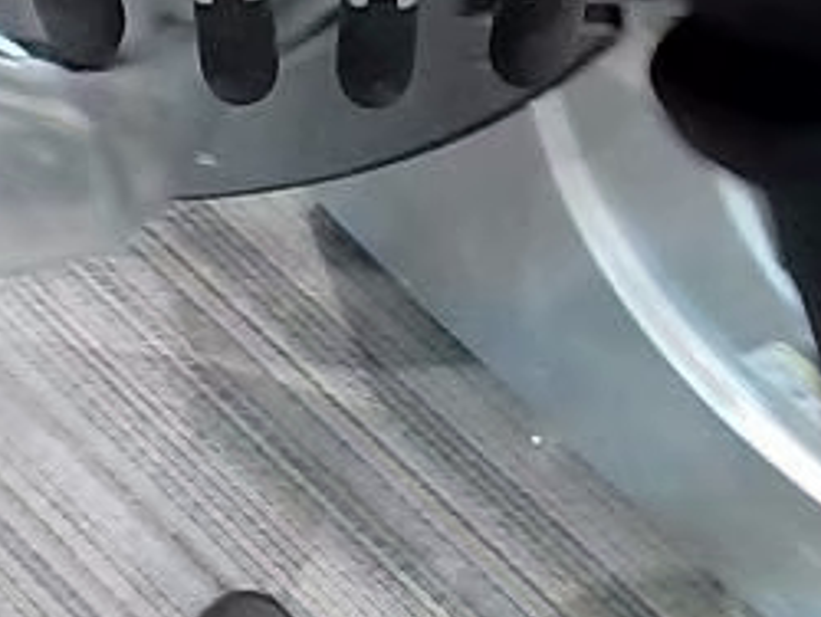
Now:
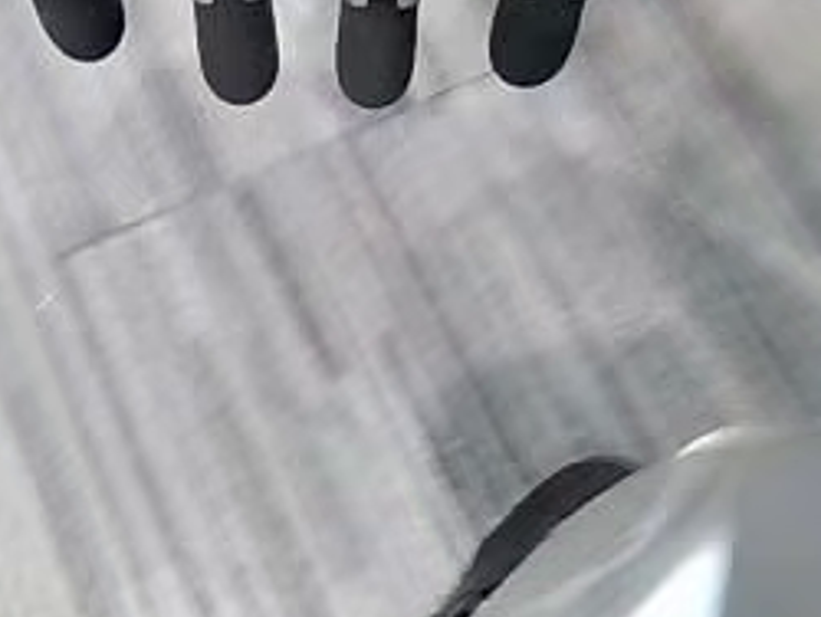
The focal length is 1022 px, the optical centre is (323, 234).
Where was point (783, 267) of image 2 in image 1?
[291, 388]
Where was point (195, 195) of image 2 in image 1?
out of view
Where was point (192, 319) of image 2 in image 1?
out of view
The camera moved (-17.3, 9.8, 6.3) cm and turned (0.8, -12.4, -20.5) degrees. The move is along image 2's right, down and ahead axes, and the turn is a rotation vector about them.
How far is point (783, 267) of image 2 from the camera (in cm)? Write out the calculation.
Same point in image 1: (291, 388)
Lens distortion: small
Without the rotation = (291, 388) rotated by (-0.8, 12.4, 20.5) degrees = (454, 422)
Disparity in x = 454 - 783 = -329 px
Pixels from centre = 454 - 323 = 131 px
Depth = (focal length × move right - pixels from centre × move ahead) / disparity = (1022 × (-17.3) - 131 × 6.3) / (-329) = (-17680.6 - 825.3) / (-329) = -18505.9 / (-329) = 56.2 cm
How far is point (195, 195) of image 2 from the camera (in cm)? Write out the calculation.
Same point in image 1: out of view, so can't triangulate
Depth by eye ≈ 60.5 cm
